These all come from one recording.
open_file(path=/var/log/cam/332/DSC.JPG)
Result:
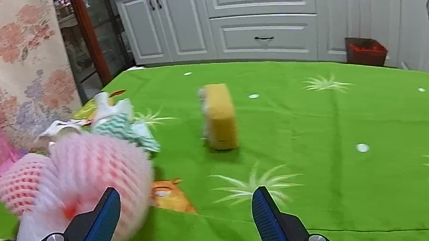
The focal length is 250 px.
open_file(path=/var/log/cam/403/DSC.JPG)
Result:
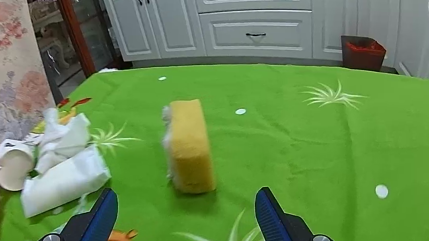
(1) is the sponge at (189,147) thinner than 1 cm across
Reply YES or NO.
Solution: NO
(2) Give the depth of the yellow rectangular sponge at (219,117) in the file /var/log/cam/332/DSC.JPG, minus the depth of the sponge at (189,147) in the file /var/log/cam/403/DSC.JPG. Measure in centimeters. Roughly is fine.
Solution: 7 cm
